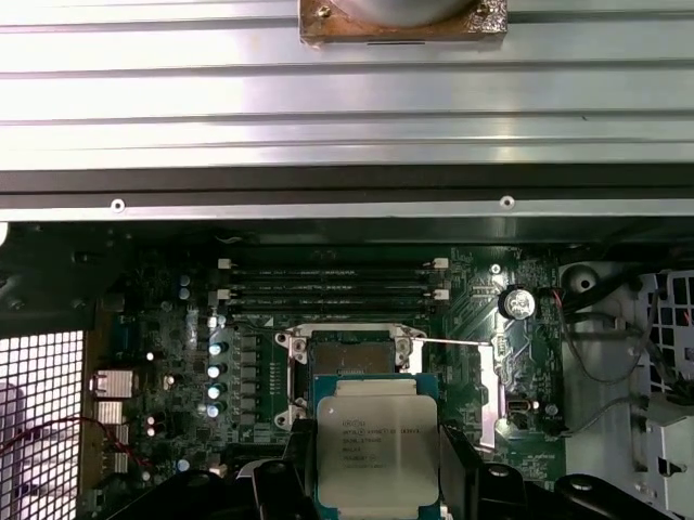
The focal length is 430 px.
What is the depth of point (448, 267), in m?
0.297
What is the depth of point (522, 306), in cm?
28.7
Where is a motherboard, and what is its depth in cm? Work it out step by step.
Position in the image: (225, 335)
Opposite edges: (100, 365), (561, 364)
Size in the image = sqrt((561 - 100)^2 + (365 - 364)^2) = 461 px
Physical size ≈ 30.7 cm
Depth = focal length * physical size / size in the image = 430 * 30.7 / 461 = 28.6 cm
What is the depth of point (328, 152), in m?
0.327
